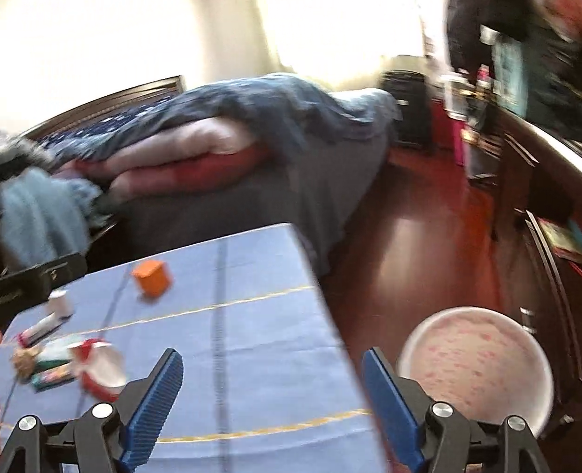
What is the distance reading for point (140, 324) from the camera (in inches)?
11.87

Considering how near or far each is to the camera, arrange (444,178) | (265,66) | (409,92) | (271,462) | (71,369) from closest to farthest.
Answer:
(271,462)
(71,369)
(444,178)
(409,92)
(265,66)

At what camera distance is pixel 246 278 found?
349 mm

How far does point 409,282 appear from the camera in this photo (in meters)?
1.023

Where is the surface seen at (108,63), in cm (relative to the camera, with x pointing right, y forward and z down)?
(-160.5, 188.4, -168.8)

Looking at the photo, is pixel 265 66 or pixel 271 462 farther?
pixel 265 66

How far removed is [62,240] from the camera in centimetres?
62.2

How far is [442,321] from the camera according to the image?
0.342 meters

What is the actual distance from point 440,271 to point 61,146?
1895 mm

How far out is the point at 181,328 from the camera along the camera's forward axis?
288mm

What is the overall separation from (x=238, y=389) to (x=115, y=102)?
107.90 inches

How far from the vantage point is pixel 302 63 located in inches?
107.89

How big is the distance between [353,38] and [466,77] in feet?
5.300

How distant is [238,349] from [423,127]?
105.22 inches

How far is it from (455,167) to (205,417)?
7.870ft

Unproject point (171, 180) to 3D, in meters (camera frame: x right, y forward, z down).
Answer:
(-0.291, 0.659, -0.145)

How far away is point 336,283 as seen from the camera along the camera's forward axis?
1.063 m

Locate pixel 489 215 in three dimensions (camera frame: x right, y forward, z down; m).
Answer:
(1.142, 1.354, -0.162)

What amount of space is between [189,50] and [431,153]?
9.259 feet

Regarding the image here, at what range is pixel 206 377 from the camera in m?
0.229

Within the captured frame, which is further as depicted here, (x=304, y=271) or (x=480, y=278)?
(x=480, y=278)

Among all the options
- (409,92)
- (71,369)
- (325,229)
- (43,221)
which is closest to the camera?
(71,369)

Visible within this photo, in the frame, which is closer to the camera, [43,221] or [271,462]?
[271,462]
